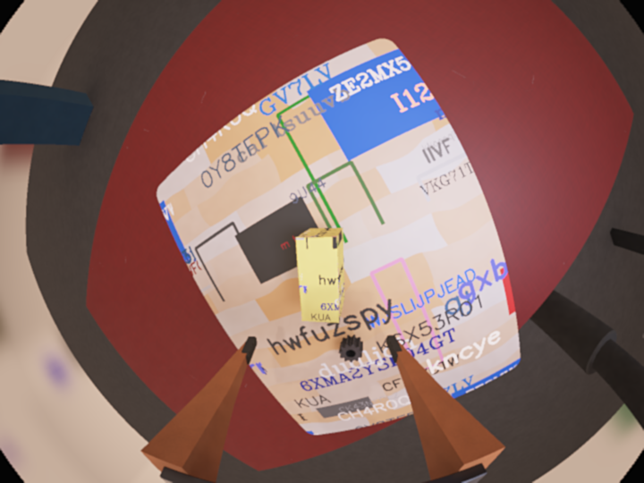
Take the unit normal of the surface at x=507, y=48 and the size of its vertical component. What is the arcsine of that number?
90°.
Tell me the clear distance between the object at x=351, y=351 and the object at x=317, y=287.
4 centimetres.
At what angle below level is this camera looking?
75°.
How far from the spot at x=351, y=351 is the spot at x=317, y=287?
11 centimetres.
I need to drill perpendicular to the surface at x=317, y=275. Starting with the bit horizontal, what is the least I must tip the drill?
90°.
